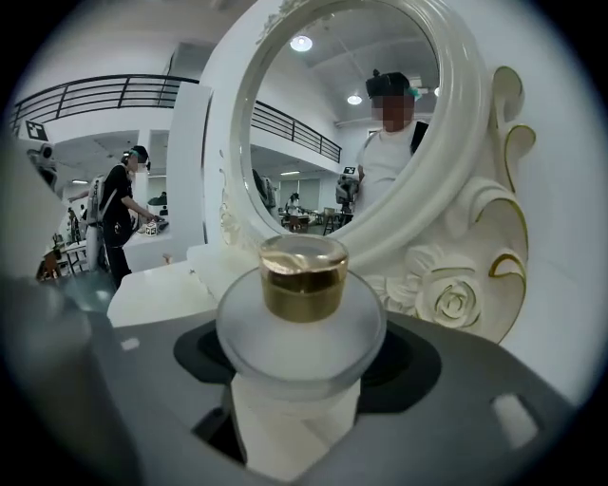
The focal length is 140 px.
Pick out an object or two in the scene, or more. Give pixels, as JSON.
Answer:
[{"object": "carved rose", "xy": [452, 300]}, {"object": "mirror", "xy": [342, 124]}, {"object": "bottle", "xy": [301, 328]}, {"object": "table", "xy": [157, 290]}]

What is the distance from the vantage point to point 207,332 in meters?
0.062

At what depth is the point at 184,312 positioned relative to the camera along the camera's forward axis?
1.086 feet
